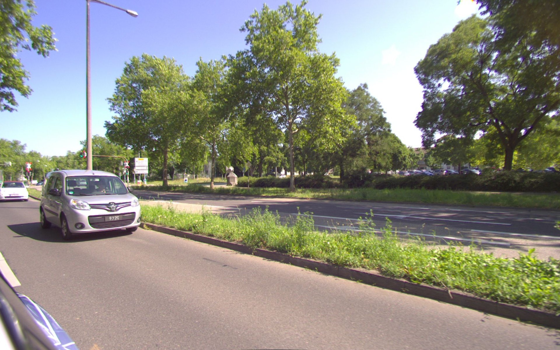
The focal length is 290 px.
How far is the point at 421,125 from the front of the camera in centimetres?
2579

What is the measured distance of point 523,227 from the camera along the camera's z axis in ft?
26.2

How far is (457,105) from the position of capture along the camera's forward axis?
2245 centimetres

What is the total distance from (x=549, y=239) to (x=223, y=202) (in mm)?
14978

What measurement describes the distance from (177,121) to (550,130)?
34459mm

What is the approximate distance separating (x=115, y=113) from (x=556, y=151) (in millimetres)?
50797

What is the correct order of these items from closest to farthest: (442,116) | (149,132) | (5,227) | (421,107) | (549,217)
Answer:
(5,227)
(549,217)
(442,116)
(421,107)
(149,132)

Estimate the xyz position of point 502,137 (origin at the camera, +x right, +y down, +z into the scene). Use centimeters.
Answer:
(2240, -351, 2870)

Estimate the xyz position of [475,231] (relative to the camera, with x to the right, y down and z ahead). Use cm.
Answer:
(517, 145, 752)

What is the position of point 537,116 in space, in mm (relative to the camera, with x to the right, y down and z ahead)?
(25446, -5409, 28255)

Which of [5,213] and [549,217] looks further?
[5,213]

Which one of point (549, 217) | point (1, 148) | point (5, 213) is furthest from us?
point (1, 148)

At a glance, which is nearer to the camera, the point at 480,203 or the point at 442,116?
the point at 480,203

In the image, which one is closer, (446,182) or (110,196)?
(110,196)

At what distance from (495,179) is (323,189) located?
12863 millimetres

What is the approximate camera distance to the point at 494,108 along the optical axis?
23.4 meters

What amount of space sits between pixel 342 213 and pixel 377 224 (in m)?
2.96

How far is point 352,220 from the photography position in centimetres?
979

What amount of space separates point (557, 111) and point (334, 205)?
1070 inches

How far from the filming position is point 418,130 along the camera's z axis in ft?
88.5

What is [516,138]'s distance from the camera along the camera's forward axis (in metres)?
26.6

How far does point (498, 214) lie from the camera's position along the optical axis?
11.2m

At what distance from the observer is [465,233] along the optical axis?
24.1ft
